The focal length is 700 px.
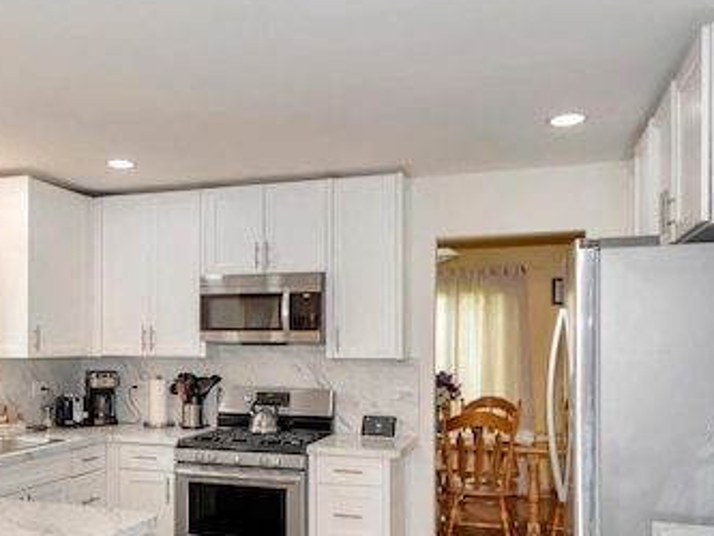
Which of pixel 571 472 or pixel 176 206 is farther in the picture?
pixel 176 206

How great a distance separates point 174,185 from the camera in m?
4.26

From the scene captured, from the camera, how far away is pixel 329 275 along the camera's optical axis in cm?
402

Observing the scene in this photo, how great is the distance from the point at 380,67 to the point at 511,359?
4.60 metres

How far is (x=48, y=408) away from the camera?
13.8ft

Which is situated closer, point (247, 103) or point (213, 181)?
point (247, 103)

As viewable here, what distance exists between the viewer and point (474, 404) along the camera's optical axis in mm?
5556

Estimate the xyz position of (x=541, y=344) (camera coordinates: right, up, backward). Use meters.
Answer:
(1.68, -0.73, -6.70)

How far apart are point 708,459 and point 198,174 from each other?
2.89 meters

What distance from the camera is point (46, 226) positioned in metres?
3.94

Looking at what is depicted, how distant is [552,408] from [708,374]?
0.53m

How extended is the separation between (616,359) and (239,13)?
1518 mm

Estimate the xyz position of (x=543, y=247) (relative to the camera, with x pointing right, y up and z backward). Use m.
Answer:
(1.71, 0.16, -6.87)

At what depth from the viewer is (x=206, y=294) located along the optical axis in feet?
13.5

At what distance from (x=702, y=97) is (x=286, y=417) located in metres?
2.89

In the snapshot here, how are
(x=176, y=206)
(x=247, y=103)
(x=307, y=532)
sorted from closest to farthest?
(x=247, y=103) → (x=307, y=532) → (x=176, y=206)

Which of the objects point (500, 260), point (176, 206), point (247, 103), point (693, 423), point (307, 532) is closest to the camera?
point (693, 423)

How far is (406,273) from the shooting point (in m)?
4.16

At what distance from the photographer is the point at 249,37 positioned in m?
2.24

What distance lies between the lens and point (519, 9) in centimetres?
217

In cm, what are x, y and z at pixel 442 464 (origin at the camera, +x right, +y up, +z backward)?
(63, -146, -520)

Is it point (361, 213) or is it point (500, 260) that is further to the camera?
point (500, 260)

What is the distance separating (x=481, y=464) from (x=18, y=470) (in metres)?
3.14
